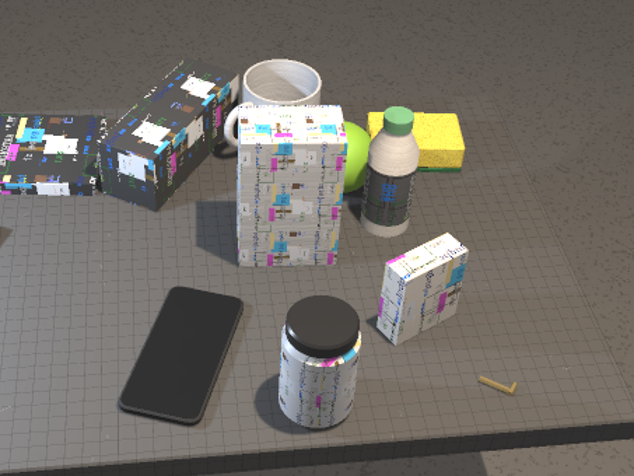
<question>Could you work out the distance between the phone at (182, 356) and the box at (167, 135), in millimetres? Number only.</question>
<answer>259</answer>
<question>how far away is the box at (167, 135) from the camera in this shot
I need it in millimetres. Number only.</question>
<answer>1070</answer>
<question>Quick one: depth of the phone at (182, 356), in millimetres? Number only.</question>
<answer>929</answer>
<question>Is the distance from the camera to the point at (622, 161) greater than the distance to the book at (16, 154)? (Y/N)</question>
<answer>Y.</answer>
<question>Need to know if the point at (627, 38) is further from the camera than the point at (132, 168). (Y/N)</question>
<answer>Y.</answer>
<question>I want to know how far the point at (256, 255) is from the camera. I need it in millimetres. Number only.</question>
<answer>1022</answer>
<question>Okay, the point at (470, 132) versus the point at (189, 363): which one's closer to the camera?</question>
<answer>point at (189, 363)</answer>
